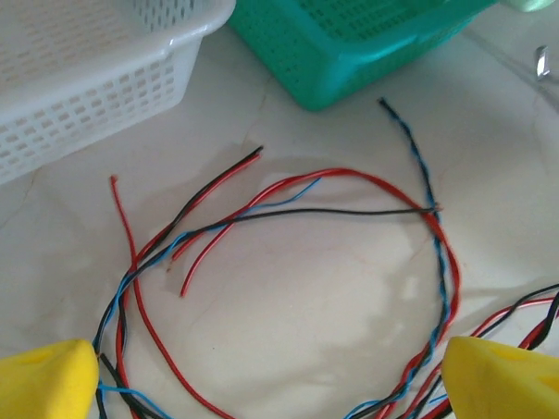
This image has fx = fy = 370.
(1) To place the white basket located at 64,73 at the teal basket located at 325,48, which direction across the image would it travel, left or right?
Solution: right
(2) If the gripper has to get away from the teal basket located at 325,48, which way should it move vertically in the image, down or up?
Solution: down
(3) Down or up — which way should the gripper shift in the frame to approach the white basket located at 64,73?
Solution: up
